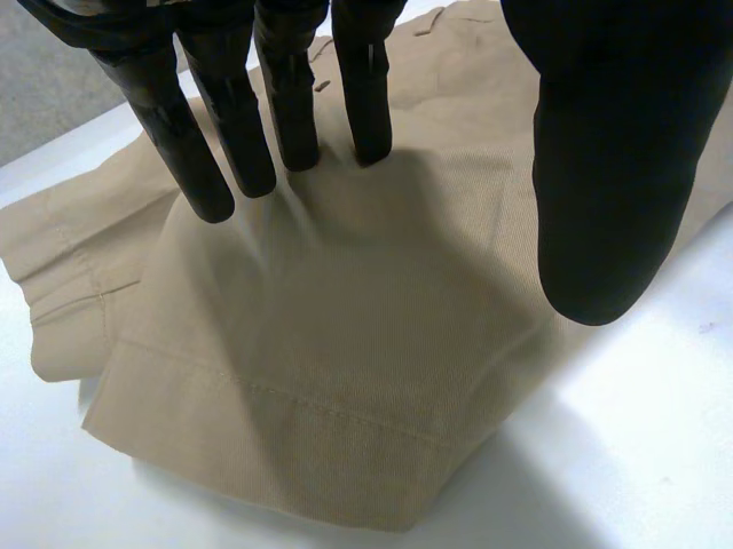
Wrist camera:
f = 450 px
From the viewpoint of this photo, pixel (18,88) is 0.63 m away.
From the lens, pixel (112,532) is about 0.18 m away.
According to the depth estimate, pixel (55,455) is 0.22 m from the camera.
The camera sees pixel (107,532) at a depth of 0.19 m.
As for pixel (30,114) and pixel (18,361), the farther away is pixel (30,114).
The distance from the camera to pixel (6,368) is 0.27 m.
